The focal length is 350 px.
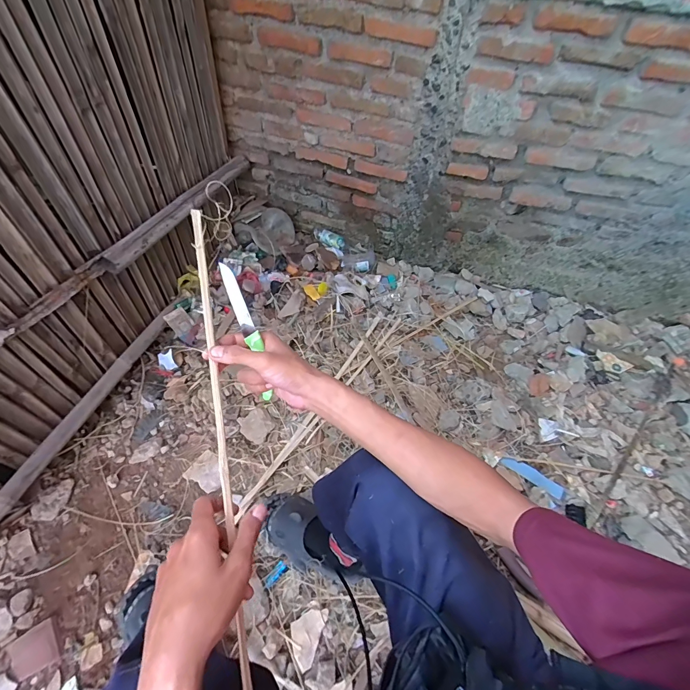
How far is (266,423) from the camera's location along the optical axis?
108.3cm

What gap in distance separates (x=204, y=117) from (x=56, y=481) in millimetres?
1262

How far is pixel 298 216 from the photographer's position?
5.510ft

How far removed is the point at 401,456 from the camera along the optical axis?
1.411 ft

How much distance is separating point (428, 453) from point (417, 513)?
0.087 metres

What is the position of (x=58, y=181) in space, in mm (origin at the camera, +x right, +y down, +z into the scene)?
(-685, -392, 839)

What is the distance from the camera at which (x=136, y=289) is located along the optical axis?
115.6 cm

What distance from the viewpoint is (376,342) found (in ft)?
4.282

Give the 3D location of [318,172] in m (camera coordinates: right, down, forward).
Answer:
(-0.113, -0.727, 1.477)

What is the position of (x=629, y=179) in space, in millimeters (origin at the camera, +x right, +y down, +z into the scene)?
(1024, -594, 1261)

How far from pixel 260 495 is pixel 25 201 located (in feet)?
2.957

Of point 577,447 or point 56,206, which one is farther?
point 577,447

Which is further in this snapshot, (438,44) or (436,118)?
(436,118)

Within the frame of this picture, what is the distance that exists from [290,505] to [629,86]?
5.287 feet

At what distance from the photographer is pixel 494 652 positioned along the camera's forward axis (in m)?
0.420

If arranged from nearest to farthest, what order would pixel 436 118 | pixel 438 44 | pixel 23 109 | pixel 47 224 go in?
pixel 23 109, pixel 47 224, pixel 438 44, pixel 436 118

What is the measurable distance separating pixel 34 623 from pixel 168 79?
146.6 centimetres

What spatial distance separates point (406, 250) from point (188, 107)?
3.204ft

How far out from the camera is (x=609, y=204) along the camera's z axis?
4.295ft

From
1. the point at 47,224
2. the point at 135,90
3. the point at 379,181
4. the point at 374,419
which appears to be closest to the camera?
the point at 374,419

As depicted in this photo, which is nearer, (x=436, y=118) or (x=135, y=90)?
(x=135, y=90)

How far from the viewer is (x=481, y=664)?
0.356m

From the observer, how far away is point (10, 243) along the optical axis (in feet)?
2.533
